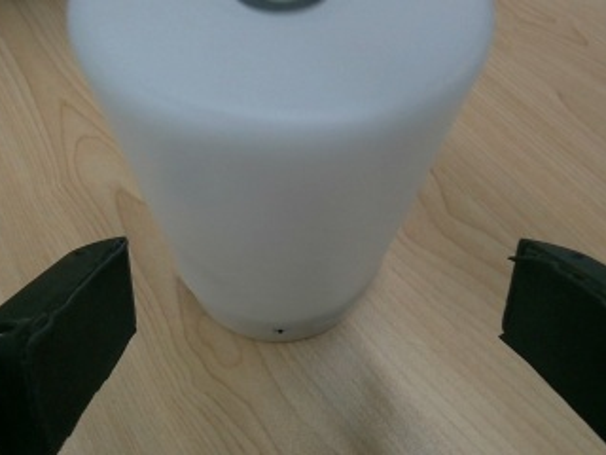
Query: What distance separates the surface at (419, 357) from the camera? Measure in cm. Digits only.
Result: 16.4
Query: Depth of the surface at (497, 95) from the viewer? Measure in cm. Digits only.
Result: 23.6
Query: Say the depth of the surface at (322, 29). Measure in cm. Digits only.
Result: 7.6
